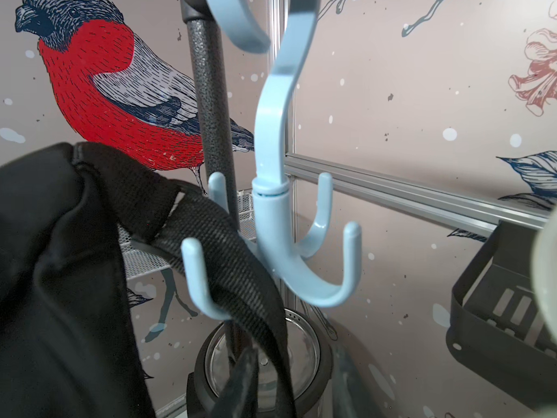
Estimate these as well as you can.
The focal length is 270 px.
Q1. Fingertips: closer than 8 centimeters to the black tray at 498,337? Return a boolean.
A1. False

Q2. Is the gripper lined up with the blue hook at 284,254 to within 1 centimeter? Return a boolean.
A2. False

Q3. Tell me whether the jaws would still fall short of the blue hook at 284,254 once pushed 6 centimeters along their axis. Return a boolean.
A3. False

